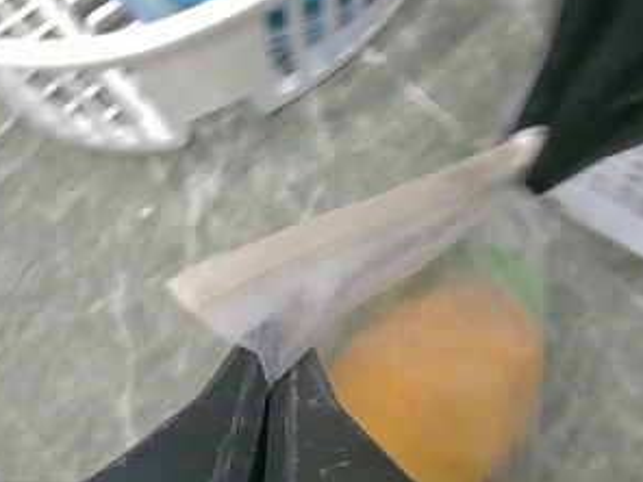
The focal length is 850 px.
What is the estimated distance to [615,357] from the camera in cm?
47.6

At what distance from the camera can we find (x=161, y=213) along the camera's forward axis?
534mm

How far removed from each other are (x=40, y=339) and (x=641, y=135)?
0.370 m

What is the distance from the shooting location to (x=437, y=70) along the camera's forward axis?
1.806ft

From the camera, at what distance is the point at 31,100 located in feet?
1.794

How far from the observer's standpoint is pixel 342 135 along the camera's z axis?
541 millimetres

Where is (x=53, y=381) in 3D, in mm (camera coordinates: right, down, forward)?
(-159, 83, 503)

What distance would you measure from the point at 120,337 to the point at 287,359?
40.0 cm

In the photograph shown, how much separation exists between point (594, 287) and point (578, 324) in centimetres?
2.4

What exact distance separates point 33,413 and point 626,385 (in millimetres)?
340

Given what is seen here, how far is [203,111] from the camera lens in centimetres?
49.5

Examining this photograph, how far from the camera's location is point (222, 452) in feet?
0.298

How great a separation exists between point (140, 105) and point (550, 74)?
288 millimetres

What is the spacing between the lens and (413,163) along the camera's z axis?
52.9 centimetres

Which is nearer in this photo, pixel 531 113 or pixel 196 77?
pixel 531 113

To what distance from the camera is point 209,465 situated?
0.283 ft

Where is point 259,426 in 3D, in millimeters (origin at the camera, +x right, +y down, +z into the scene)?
(-7, 22, 101)

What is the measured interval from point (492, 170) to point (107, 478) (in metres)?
0.210

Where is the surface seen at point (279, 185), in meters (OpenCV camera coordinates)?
(-0.026, -0.034, 0.533)
